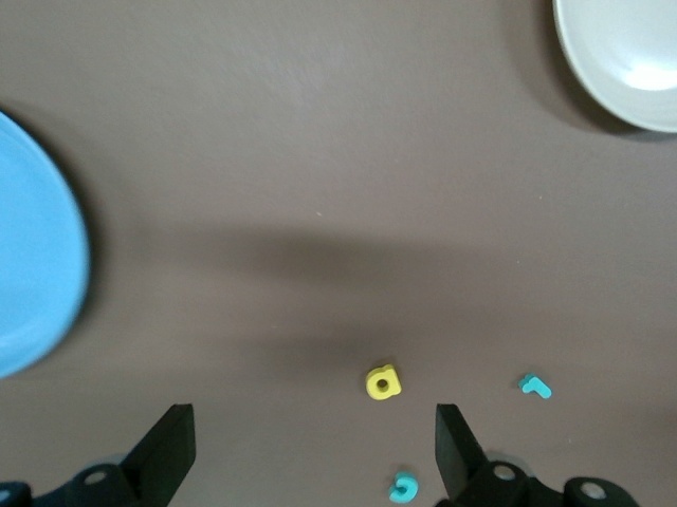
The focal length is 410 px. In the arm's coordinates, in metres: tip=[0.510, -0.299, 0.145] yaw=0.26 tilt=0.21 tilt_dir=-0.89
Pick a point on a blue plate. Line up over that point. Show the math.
Blue plate: pixel (43, 237)
Spot straight below the gripper: (310, 287)
Error right in the picture: about -0.177 m
Error up in the picture: about 0.048 m
Picture right, in the arm's axes = (cos(yaw), sin(yaw)) = (cos(0.26), sin(0.26)) = (0.966, 0.257)
Picture up, in the arm's axes = (-sin(yaw), cos(yaw)) = (-0.257, 0.966)
Move = error right * picture right + error up * picture up = -0.177 * (0.966, 0.257) + 0.048 * (-0.257, 0.966) = (-0.183, 0.001) m
New position = tip + move = (0.510, -0.299) + (-0.183, 0.001) = (0.327, -0.298) m
Length of the move = sqrt((-0.183)^2 + 0.001^2) = 0.183 m
Already lined up (within 0.02 m)? 0.183 >= 0.02, so no
